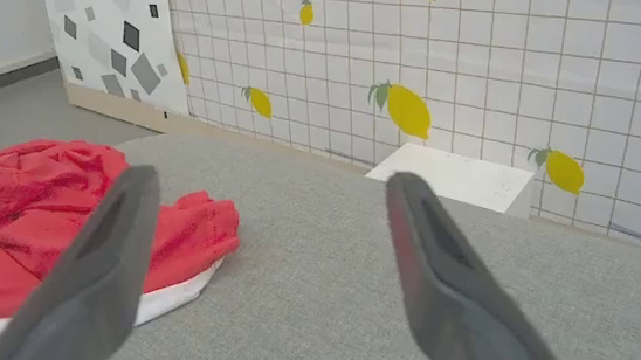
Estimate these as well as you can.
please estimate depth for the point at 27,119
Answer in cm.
163.2 centimeters

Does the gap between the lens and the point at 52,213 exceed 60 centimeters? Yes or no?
No

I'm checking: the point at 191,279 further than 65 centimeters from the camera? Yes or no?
No

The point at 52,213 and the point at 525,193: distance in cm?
72.0 centimeters

